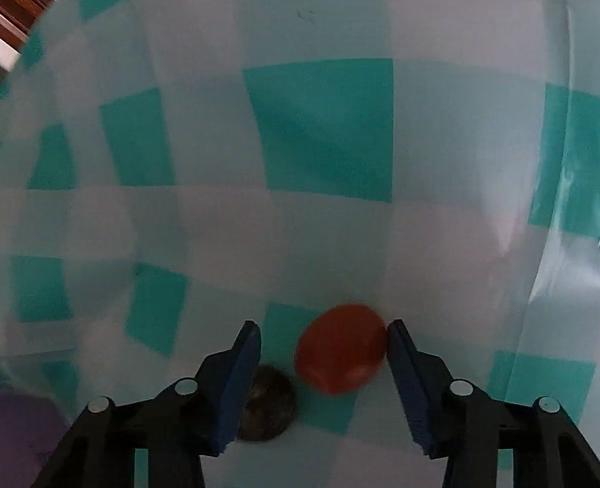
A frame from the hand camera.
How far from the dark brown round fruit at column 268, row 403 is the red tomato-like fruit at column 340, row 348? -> Roughly 46 mm.
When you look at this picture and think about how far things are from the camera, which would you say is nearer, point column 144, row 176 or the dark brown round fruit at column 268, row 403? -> The dark brown round fruit at column 268, row 403.
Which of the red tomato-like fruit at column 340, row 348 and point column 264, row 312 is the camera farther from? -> Point column 264, row 312.
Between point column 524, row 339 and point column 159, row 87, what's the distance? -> Roughly 206 mm.
